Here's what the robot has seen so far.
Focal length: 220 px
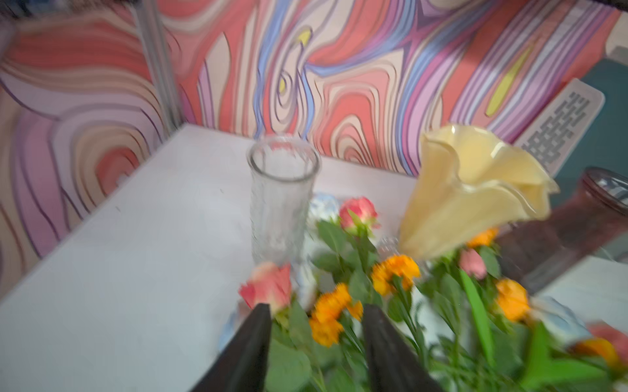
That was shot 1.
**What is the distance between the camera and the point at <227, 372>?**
About 60 millimeters

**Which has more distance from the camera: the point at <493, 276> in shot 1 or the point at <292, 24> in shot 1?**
The point at <292, 24> in shot 1

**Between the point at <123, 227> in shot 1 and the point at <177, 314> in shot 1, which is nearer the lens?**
The point at <177, 314> in shot 1

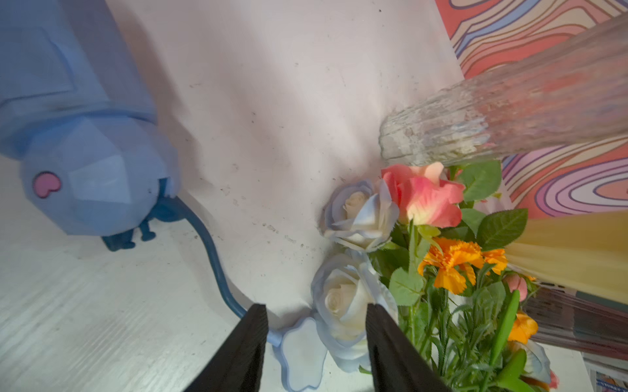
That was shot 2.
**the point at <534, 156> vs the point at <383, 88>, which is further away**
The point at <534, 156>

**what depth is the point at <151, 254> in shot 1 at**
About 332 millimeters

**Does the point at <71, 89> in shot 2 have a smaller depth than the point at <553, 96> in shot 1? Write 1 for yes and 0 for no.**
1

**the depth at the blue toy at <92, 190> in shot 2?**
About 84 millimeters

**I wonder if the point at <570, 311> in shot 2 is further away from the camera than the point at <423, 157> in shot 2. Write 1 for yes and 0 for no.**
1

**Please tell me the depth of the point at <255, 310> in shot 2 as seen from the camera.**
About 87 millimeters

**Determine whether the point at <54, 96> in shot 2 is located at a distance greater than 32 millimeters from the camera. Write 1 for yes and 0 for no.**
1

